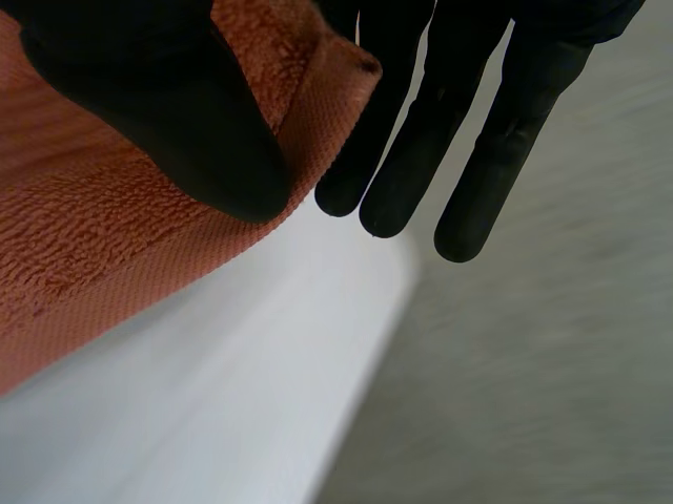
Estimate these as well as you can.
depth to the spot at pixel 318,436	0.36 m
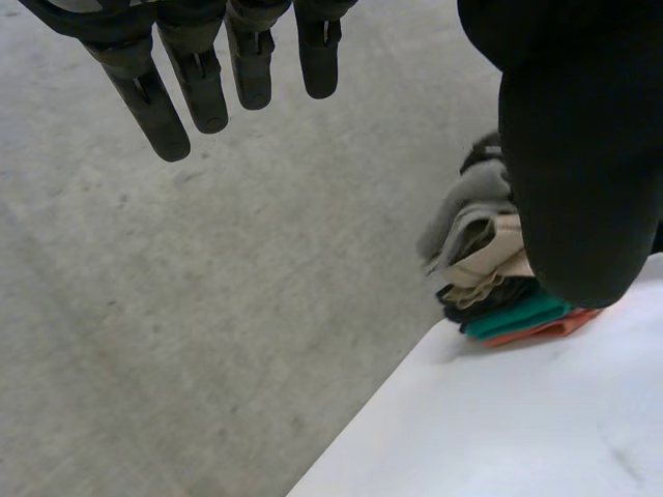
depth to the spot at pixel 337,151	1.02 m
